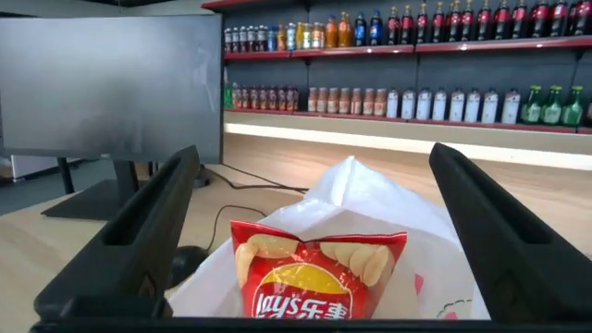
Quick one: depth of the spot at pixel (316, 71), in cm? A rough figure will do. 195 cm
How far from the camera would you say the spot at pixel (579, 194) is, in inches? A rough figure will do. 15 in
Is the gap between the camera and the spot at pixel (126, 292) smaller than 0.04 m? no
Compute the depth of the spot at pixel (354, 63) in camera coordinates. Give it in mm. 1833 mm
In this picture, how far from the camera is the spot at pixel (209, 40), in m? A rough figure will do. 0.47 m
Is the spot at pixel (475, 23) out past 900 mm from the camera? yes
